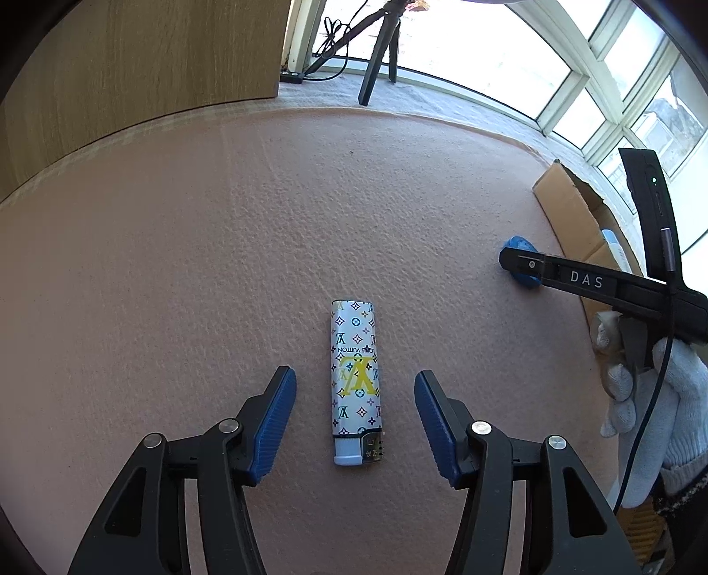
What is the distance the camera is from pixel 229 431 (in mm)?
70

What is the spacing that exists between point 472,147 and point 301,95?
243 millimetres

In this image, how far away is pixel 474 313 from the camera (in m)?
0.174

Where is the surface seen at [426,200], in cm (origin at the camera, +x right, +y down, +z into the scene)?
(6.0, -8.6, 21.6)

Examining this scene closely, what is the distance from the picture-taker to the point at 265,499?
0.095 meters

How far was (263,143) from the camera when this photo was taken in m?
0.200

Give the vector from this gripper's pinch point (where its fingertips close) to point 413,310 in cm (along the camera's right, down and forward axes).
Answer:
(3.5, -2.9, 3.1)

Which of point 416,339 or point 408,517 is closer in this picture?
point 408,517

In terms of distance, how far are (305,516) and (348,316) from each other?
0.336 feet

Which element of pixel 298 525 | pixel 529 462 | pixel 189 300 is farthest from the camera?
pixel 189 300

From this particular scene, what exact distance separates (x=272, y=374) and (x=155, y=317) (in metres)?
0.072

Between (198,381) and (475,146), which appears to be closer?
(198,381)

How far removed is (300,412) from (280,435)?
0.098 ft

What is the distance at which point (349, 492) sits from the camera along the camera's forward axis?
106mm

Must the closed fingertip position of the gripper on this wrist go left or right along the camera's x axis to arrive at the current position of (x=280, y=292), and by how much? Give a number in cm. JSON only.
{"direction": "left", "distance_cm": 4.0}

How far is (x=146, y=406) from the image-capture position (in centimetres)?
9.6

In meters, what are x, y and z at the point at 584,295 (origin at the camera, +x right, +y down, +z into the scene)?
(0.131, -0.003, 0.115)

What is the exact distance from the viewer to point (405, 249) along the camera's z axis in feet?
0.598

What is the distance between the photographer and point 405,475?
0.116 metres

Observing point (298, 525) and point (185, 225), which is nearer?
point (298, 525)

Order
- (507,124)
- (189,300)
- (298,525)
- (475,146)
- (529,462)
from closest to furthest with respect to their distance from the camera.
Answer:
(529,462) < (298,525) < (189,300) < (475,146) < (507,124)

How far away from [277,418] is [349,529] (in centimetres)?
7.2

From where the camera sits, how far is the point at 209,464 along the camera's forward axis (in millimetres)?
55

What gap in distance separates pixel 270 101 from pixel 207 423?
327 millimetres

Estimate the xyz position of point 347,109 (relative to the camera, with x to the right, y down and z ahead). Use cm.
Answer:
(-0.9, -22.5, 26.2)

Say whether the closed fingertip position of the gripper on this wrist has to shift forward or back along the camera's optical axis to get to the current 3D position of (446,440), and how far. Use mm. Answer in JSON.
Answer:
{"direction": "back", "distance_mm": 58}

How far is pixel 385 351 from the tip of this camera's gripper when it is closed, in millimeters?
23
